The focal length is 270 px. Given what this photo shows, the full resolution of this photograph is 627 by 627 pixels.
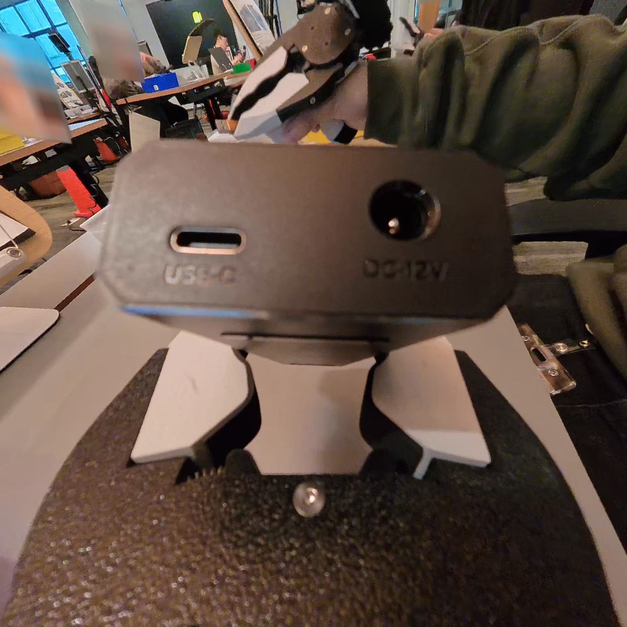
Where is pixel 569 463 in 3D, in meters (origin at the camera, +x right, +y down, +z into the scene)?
(0.164, 0.096, 0.171)

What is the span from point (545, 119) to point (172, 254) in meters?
0.386

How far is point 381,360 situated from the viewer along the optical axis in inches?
3.42

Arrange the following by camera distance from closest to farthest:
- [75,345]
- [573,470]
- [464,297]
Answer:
[464,297], [573,470], [75,345]

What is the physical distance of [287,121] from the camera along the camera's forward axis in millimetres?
288

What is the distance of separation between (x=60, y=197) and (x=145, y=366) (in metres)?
5.029

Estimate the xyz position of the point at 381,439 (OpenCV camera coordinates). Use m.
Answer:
(0.018, 0.034, 0.071)

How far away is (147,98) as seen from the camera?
2.584 meters

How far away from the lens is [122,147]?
446.6cm

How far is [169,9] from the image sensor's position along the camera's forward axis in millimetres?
4709

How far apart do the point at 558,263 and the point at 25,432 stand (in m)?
1.823

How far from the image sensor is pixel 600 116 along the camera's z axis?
0.252 m

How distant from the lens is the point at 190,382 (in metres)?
0.076

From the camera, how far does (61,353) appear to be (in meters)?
0.327

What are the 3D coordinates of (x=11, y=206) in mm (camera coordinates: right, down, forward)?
(-374, -132, 331)

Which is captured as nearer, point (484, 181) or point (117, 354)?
point (484, 181)

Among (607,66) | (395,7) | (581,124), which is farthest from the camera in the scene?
(395,7)

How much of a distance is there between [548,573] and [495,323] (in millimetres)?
253

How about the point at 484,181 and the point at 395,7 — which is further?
the point at 395,7

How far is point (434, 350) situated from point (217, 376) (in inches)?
2.73

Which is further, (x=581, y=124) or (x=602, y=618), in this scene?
(x=581, y=124)

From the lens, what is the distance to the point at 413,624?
0.119ft

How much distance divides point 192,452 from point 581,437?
29.1 centimetres
